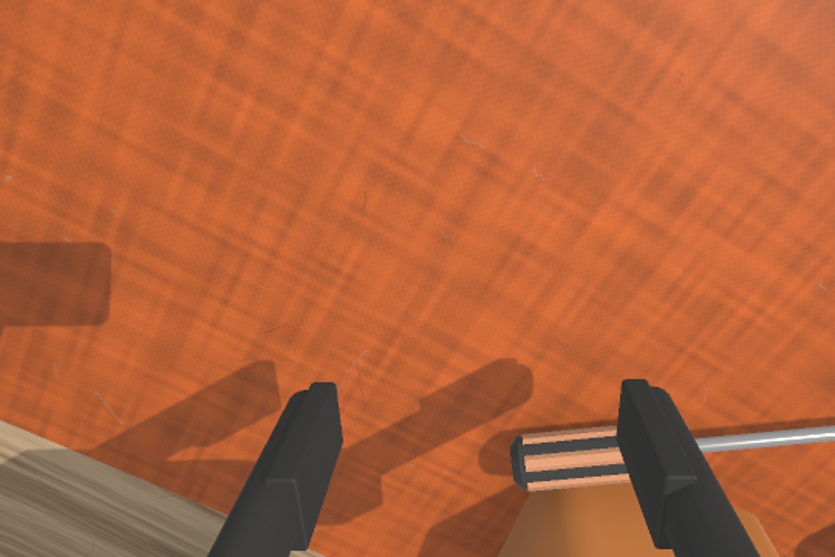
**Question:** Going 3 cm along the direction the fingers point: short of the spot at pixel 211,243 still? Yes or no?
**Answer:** Yes.

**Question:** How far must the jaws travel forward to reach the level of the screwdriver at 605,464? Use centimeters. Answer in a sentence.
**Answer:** Ignoring sideways offset, the screwdriver at 605,464 is ahead of the fingertips along the tool axis by 2.5 cm.

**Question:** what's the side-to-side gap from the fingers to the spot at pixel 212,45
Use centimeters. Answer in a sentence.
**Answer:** The sideways correction needed to align the end effector with the spot at pixel 212,45 is 7.8 cm to the left.

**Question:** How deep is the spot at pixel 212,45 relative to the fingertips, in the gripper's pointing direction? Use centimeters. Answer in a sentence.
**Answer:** Counting only the direction the gripper points, the spot at pixel 212,45 is ahead of the jaw tips by 4.3 cm.

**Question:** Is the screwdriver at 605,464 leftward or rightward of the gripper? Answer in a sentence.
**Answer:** The screwdriver at 605,464 lies to the gripper's right.

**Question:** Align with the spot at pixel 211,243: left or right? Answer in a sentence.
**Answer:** The spot at pixel 211,243 lies to the gripper's left.

